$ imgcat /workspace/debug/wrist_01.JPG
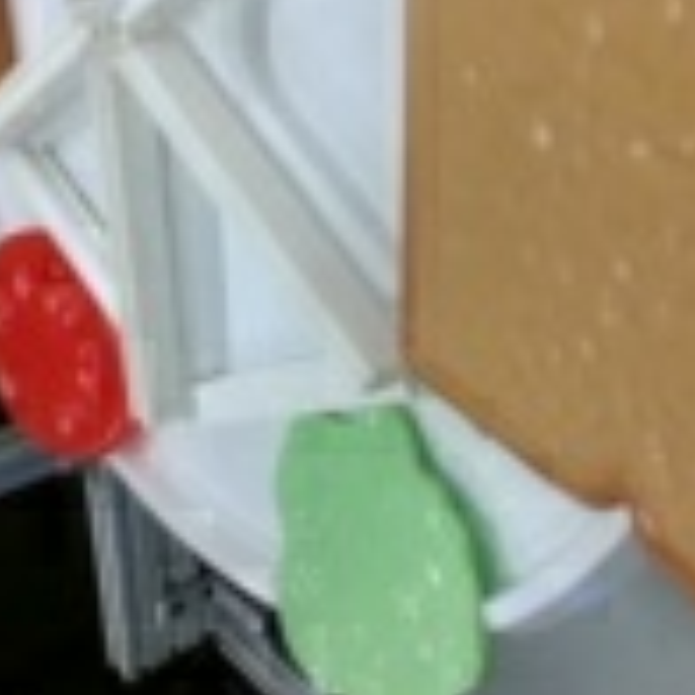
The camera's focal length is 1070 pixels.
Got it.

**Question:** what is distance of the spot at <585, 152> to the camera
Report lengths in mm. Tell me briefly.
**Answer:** Estimated at 126 millimetres.

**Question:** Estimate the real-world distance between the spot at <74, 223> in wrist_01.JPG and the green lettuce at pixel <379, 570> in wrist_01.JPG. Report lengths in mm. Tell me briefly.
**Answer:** Somewhere around 123 millimetres.

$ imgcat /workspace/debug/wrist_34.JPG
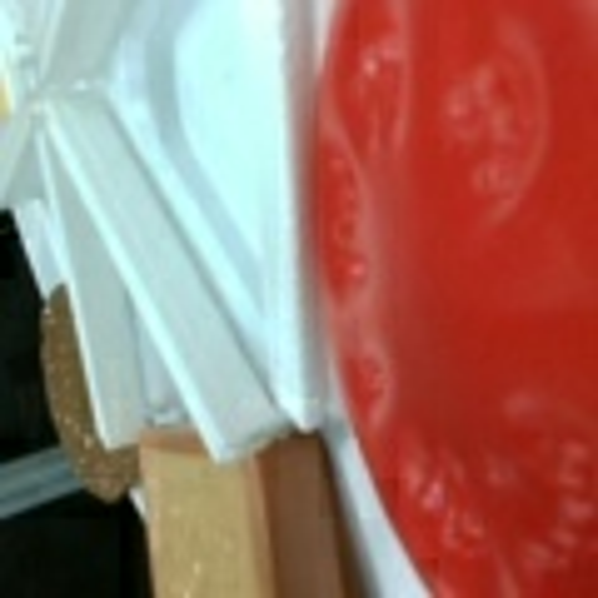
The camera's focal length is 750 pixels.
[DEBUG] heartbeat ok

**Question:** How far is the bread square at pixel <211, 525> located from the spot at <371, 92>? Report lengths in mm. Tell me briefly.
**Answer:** 96 millimetres or so.

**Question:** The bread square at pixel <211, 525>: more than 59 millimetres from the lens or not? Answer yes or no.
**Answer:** yes

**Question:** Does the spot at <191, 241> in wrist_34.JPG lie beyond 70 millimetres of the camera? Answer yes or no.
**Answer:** yes

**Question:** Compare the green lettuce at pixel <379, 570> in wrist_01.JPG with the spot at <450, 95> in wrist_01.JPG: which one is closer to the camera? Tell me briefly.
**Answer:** Going with the spot at <450, 95> in wrist_01.JPG.

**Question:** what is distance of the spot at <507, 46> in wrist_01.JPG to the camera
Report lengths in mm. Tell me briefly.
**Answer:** 134 millimetres from the camera.

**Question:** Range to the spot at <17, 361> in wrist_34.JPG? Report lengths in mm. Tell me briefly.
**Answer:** Approximately 691 millimetres.

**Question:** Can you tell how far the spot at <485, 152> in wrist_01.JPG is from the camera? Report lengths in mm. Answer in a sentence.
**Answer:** I'd say 143 millimetres.

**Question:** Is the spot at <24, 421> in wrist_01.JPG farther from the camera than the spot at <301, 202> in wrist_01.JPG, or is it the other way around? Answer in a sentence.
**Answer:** The spot at <24, 421> in wrist_01.JPG sits farther back.

